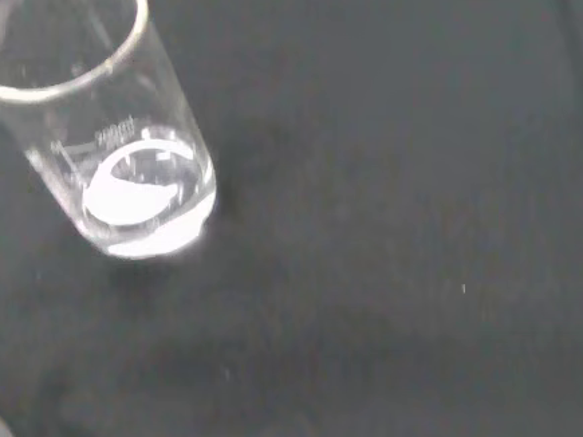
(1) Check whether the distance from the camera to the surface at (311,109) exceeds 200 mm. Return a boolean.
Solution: true
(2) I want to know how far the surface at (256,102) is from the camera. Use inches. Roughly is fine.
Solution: 16 in
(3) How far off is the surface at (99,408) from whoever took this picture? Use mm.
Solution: 316 mm
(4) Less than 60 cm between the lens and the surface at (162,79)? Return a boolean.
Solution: true
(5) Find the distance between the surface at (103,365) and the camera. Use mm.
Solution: 327 mm
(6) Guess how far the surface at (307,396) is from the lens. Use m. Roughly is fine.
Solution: 0.30 m
